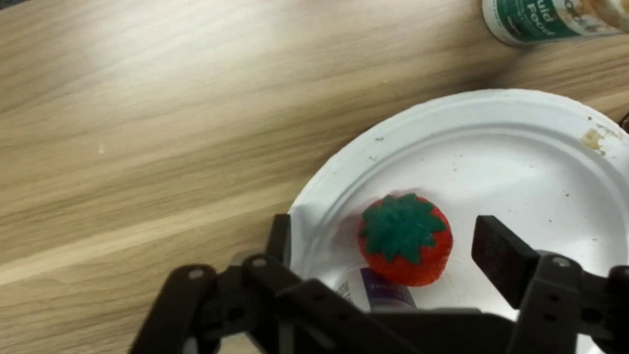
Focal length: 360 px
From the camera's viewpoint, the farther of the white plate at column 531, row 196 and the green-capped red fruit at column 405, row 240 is the white plate.
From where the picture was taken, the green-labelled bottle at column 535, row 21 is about 137 mm away.
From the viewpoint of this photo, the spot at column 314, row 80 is 179 mm away.
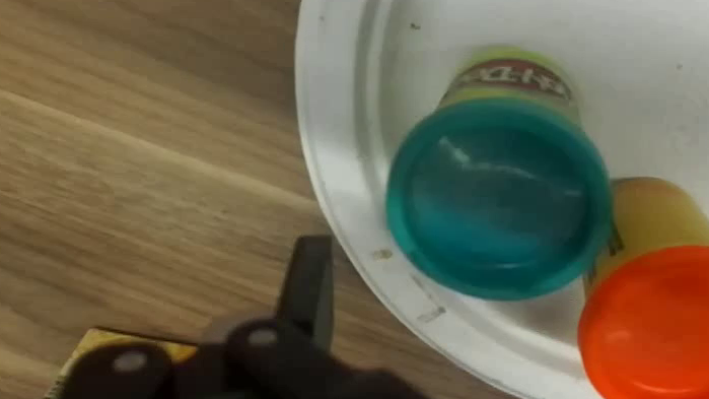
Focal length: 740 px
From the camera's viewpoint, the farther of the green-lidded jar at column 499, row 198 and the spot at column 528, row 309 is the spot at column 528, row 309.
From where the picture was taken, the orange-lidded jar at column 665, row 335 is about 178 mm away.
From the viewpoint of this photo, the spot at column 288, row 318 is 126 mm away.
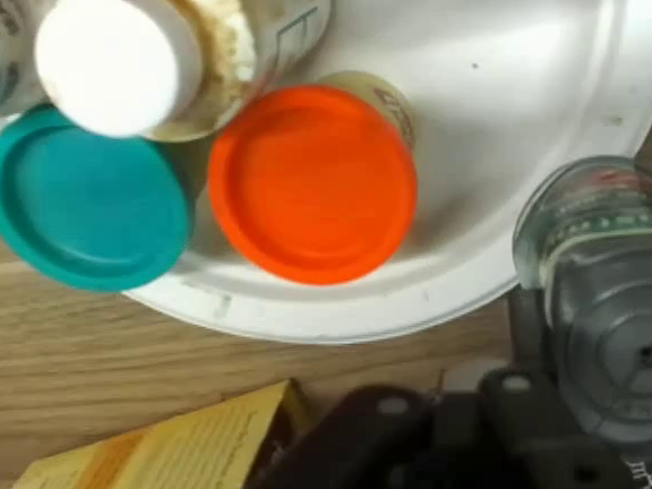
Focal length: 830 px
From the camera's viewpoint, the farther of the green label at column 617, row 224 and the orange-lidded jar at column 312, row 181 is the orange-lidded jar.
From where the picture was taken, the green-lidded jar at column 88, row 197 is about 224 mm away.
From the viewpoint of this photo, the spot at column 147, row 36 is 156 mm away.
